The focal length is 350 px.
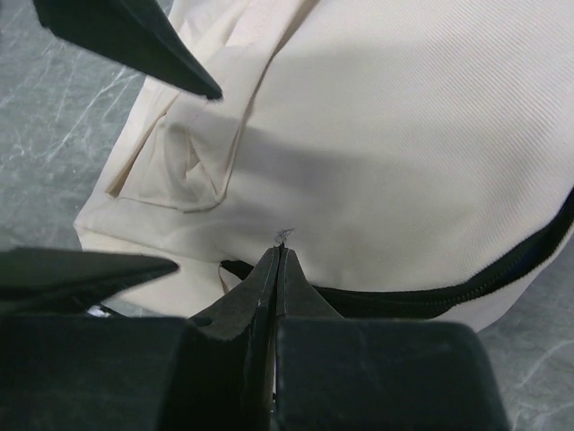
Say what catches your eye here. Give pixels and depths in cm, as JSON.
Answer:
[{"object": "black zipper", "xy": [502, 269], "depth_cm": 13.0}]

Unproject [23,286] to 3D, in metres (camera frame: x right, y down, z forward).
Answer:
(-0.079, 0.021, 0.101)

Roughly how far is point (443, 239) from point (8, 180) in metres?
0.51

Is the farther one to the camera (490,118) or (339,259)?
(339,259)

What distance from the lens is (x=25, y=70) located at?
46.8cm

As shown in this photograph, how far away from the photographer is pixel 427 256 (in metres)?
0.15

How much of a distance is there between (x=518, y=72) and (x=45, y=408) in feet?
0.55

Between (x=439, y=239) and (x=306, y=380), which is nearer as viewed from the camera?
(x=306, y=380)

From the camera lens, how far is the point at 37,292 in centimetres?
10.2

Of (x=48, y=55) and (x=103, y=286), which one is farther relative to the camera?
(x=48, y=55)

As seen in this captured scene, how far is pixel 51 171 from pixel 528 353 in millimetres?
506

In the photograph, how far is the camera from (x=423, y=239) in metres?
0.15

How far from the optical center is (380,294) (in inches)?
6.09

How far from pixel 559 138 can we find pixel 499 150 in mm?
19

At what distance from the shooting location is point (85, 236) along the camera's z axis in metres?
0.31

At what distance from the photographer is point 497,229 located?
13.2 cm

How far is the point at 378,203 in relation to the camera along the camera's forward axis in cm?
16.1

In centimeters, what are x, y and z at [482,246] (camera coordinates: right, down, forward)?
(7.2, 1.3, 13.4)
